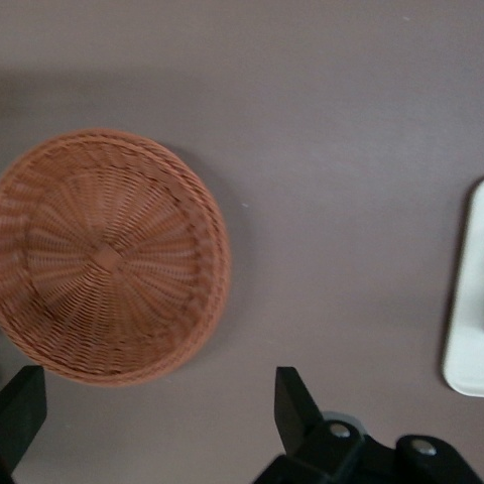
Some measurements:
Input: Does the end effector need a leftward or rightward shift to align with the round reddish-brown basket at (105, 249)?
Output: left
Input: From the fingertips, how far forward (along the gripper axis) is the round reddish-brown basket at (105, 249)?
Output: roughly 318mm
